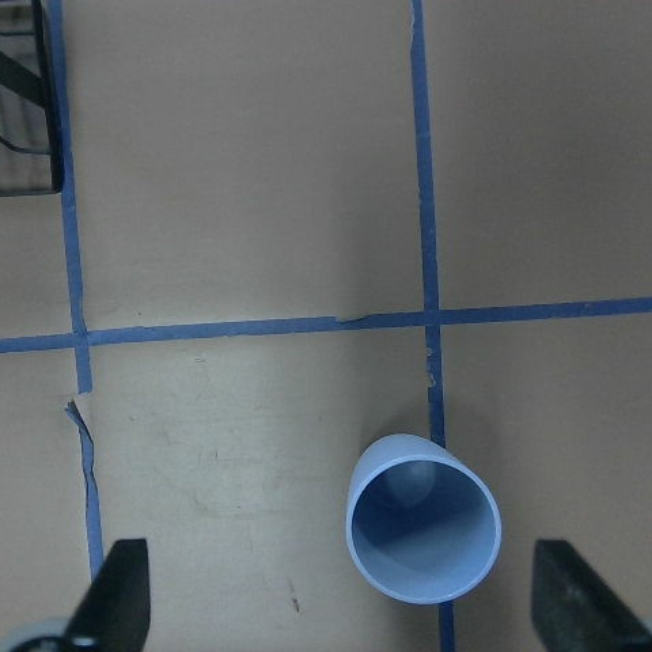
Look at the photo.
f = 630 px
What side-to-side motion aligns the claw with the cup at <424, 519>?
[1] left 0.08 m
[2] right 0.08 m
[2] right 0.08 m
How far must the end effector move forward until its tips are level with the cup at <424, 519>?
[1] 1.07 m
[2] 0.51 m
[3] 0.24 m
[4] 2.24 m
[3] 0.24 m
